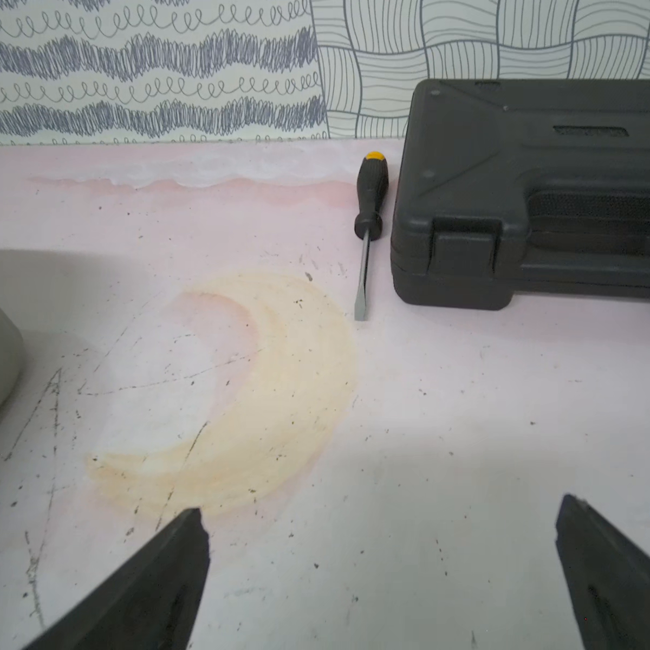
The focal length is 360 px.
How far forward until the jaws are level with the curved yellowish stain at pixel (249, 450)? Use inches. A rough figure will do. 3
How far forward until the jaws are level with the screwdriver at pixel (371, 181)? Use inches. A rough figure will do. 9
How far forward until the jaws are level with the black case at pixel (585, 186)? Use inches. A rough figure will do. 6
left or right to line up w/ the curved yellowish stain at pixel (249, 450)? left
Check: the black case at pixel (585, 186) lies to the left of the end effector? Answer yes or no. no
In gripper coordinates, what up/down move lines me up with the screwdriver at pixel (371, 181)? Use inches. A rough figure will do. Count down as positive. -2
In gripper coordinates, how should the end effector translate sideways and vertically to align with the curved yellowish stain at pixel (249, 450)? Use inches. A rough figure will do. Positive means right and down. (-3, 2)
